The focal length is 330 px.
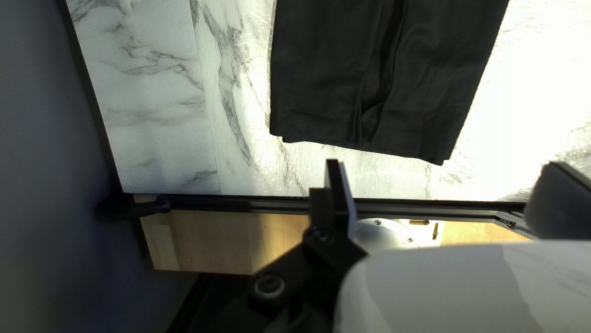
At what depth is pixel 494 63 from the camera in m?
0.380

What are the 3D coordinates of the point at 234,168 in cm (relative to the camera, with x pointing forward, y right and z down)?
(48.2, -9.0, -1.0)

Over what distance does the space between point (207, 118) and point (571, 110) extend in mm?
443

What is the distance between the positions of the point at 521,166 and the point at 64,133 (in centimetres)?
59.5

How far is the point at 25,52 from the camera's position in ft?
1.277

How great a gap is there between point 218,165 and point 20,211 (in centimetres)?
23.5

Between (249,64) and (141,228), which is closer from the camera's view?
(249,64)

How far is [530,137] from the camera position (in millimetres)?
410

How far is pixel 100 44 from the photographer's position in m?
0.427

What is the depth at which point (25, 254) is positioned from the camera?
40.0 centimetres

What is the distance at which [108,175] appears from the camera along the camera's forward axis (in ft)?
1.709

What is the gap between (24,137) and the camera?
0.392 meters

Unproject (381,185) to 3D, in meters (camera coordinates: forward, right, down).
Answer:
(0.464, 0.116, 0.013)

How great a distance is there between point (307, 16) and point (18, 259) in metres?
0.434

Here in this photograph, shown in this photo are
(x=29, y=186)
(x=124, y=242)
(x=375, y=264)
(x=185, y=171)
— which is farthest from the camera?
(x=124, y=242)

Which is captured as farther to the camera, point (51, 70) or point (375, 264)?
point (51, 70)

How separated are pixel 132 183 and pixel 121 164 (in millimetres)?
34

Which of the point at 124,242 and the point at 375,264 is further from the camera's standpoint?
the point at 124,242

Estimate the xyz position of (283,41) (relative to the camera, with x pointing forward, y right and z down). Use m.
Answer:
(0.387, -0.015, -0.154)

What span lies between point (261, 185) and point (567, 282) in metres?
0.430

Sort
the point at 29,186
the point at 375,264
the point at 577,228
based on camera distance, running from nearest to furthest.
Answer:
the point at 375,264 → the point at 577,228 → the point at 29,186

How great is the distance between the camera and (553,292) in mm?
70

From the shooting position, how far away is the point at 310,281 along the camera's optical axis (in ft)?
0.333
